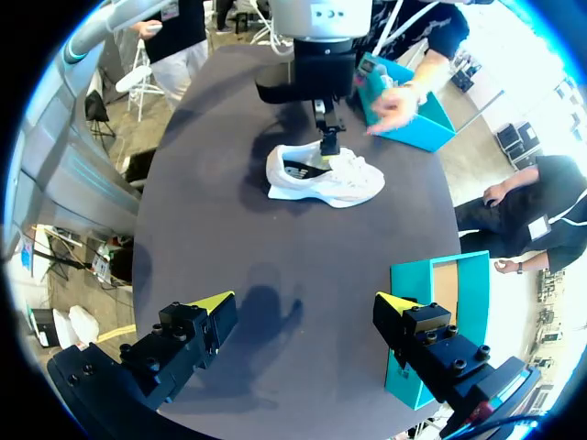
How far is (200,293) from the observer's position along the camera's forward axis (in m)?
0.348

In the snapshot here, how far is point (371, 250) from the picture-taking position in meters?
0.447

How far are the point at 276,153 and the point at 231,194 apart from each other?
0.494 ft

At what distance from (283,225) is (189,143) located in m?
0.350

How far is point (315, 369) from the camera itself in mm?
351

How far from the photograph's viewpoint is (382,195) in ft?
1.612

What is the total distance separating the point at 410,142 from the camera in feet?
1.840

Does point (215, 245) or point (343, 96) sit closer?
point (343, 96)

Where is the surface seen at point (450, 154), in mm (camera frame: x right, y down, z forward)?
(1859, -914, 1848)

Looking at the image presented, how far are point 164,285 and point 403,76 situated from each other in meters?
1.117

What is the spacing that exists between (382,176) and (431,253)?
0.281 m

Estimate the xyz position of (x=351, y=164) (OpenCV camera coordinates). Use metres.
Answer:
(0.098, -0.132, 0.395)

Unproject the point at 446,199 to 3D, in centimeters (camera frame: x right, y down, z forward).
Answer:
(49.9, -9.3, 55.3)

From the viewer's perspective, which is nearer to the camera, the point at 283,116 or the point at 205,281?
the point at 205,281

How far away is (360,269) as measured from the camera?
430 mm

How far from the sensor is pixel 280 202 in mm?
432

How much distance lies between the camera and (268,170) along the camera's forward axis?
0.358 m

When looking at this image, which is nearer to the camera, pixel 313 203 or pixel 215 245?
pixel 215 245

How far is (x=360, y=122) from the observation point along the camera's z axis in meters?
0.551

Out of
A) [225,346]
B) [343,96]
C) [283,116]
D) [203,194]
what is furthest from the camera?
[283,116]

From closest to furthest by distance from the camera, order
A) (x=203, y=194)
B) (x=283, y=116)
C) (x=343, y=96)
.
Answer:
(x=343, y=96) → (x=203, y=194) → (x=283, y=116)

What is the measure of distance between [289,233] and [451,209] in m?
0.579

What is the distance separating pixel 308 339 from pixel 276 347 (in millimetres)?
73
